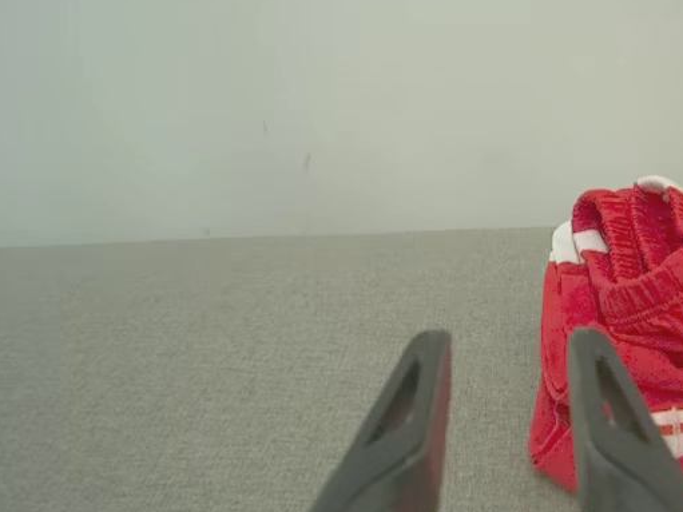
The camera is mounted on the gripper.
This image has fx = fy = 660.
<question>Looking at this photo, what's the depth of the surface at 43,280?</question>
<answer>46.9 centimetres, roughly.</answer>
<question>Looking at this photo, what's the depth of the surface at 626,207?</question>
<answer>26.8 centimetres, roughly.</answer>
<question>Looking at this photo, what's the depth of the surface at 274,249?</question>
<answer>46.1 centimetres, roughly.</answer>
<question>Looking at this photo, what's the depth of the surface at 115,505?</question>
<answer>27.1 centimetres, roughly.</answer>
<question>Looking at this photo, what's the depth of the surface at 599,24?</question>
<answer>51.3 centimetres, roughly.</answer>
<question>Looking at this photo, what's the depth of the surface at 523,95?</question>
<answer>55.5 centimetres, roughly.</answer>
